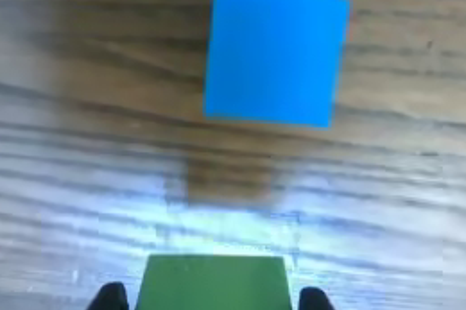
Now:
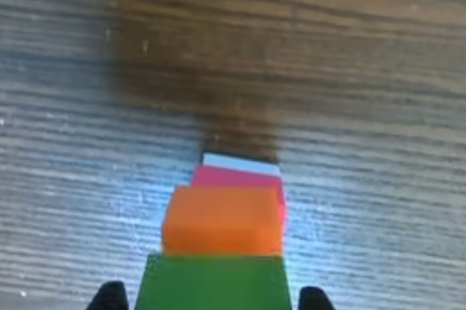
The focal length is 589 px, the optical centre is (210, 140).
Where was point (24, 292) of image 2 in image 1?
out of view
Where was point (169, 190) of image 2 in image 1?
out of view
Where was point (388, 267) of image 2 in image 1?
out of view
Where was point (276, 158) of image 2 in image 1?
out of view
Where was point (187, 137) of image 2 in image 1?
out of view
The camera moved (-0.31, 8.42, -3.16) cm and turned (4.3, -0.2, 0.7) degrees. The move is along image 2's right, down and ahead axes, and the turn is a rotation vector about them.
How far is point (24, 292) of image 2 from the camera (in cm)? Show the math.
In image 1: out of view, so can't triangulate
Estimated depth ≈ 21.5 cm
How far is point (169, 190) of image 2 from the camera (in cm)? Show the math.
In image 1: out of view, so can't triangulate
Estimated depth ≈ 20.4 cm
